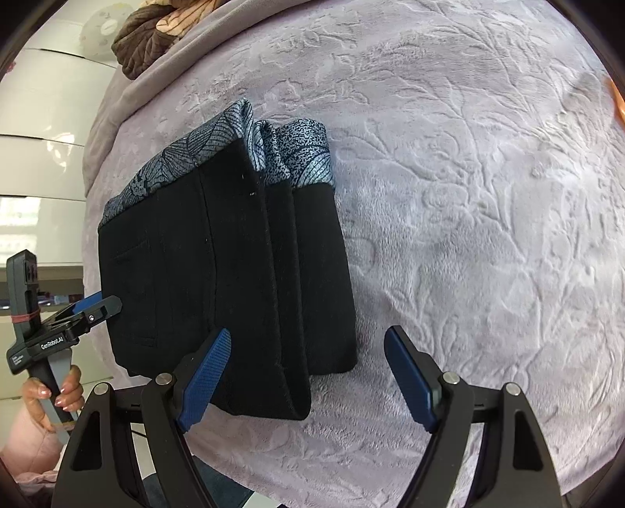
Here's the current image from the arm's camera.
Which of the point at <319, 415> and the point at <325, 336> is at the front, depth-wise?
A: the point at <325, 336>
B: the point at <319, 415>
A
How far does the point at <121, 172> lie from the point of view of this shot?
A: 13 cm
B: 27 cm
B
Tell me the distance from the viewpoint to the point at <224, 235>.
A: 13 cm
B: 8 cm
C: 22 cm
A
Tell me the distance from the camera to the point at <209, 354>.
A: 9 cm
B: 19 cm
A
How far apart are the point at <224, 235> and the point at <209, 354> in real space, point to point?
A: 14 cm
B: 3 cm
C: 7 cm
C
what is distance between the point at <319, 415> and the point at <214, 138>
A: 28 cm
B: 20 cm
B
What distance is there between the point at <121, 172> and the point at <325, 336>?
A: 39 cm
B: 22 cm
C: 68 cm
A
